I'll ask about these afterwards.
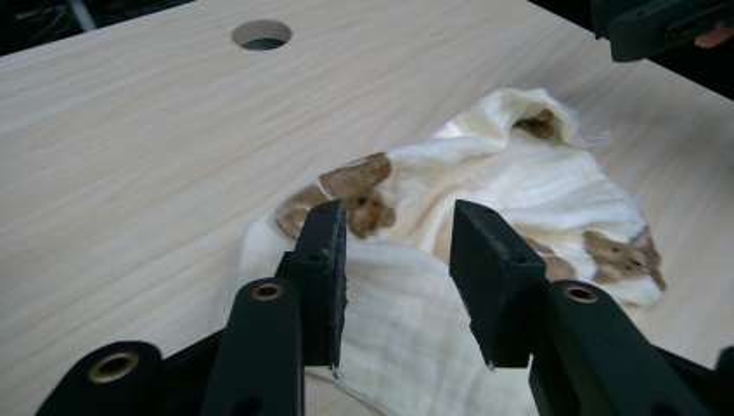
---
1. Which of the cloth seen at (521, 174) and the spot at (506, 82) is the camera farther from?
the spot at (506, 82)
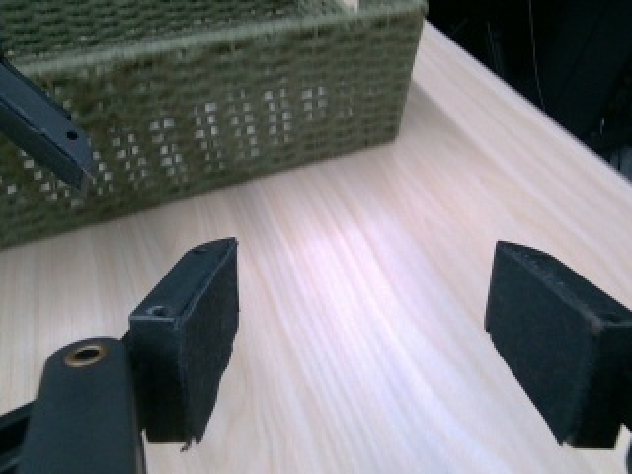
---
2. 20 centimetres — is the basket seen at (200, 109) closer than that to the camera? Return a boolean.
false
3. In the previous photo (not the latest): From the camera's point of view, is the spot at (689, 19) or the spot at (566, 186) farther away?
the spot at (566, 186)
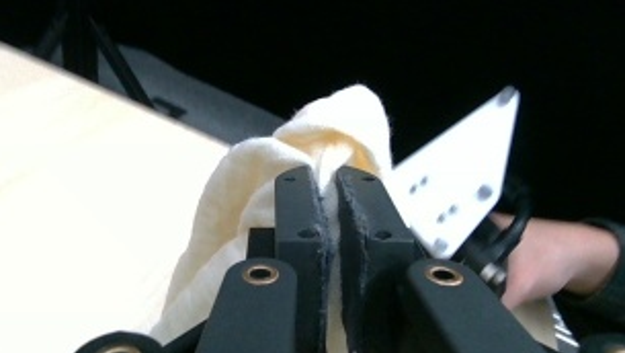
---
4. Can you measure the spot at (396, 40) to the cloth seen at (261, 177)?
103.2 centimetres
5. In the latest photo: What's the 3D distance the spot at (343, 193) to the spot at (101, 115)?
36.9 centimetres
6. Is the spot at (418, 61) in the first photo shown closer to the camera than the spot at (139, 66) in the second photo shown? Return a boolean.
false
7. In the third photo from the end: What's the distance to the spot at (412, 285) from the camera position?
19.0 centimetres
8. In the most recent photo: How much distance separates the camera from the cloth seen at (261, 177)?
12.4 centimetres
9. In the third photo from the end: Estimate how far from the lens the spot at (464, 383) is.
16.5 centimetres
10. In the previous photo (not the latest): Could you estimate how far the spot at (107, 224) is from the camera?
31.8 centimetres
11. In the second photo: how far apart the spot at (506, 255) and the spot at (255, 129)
24.7 centimetres
